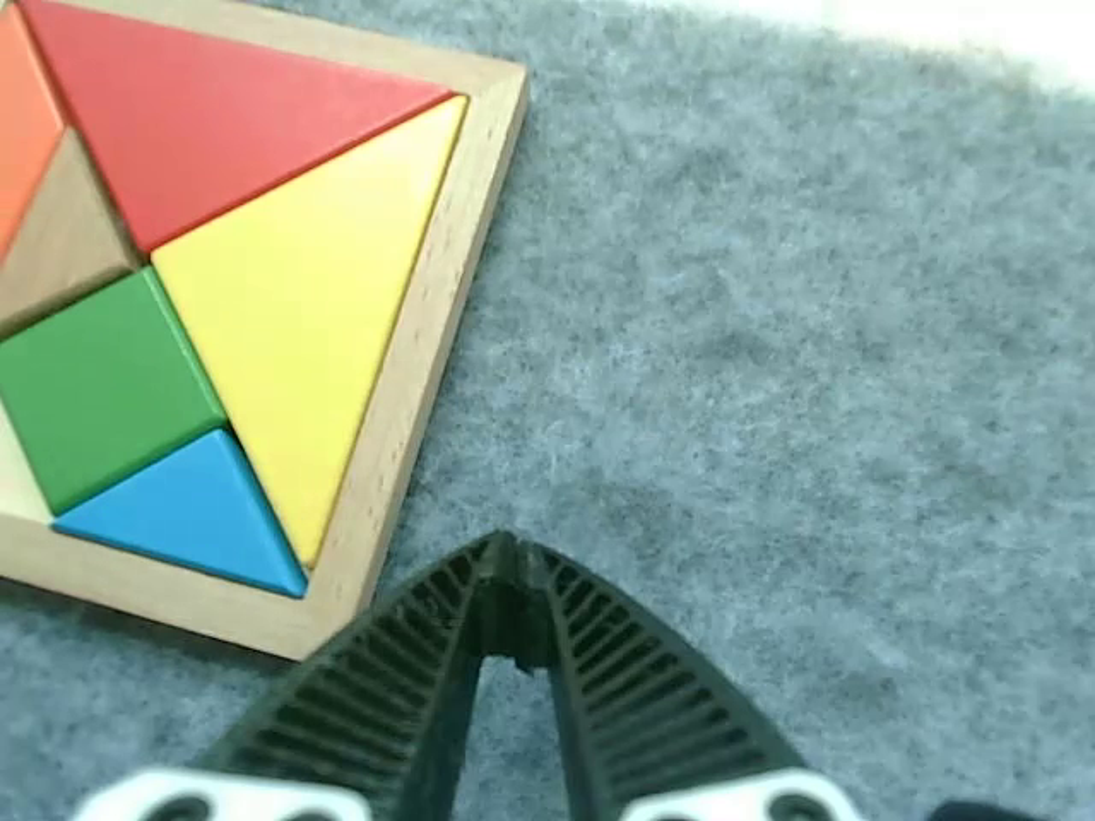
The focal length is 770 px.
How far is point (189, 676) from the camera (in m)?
0.134
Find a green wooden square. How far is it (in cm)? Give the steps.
Location: (105, 387)
Edges: (18, 433), (190, 346)
Apparent size = sqrt((190 - 18)^2 + (433 - 346)^2) = 193 px
Physical size ≈ 3.3 cm
Distance from the camera = focal length * physical size / apparent size = 770 * 3.3 / 193 = 13.2 cm
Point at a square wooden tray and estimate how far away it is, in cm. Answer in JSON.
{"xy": [457, 291], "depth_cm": 14.2}
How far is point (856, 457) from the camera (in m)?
0.141
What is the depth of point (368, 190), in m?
0.144
